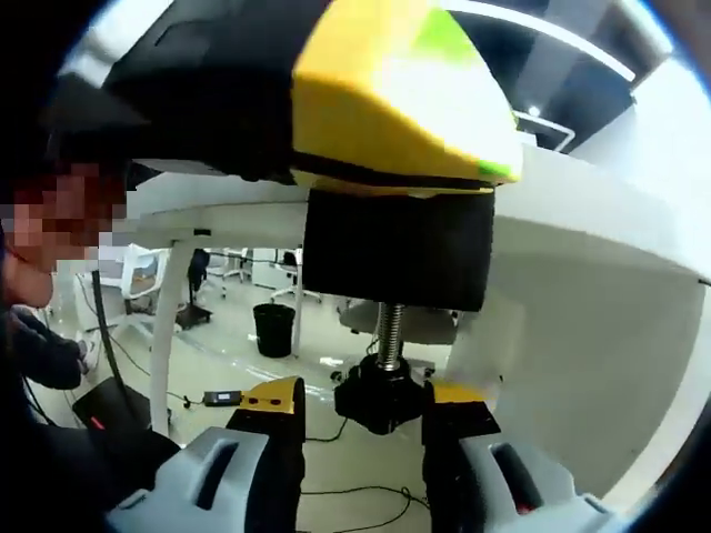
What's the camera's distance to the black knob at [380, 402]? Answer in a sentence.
The camera is separated from the black knob at [380, 402] by 0.082m.
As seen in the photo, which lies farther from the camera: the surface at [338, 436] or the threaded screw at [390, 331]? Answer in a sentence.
Given the surface at [338, 436] and the threaded screw at [390, 331], the farther one from the lens is the surface at [338, 436].
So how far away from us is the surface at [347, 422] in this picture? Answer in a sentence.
The camera is separated from the surface at [347, 422] by 0.795m.
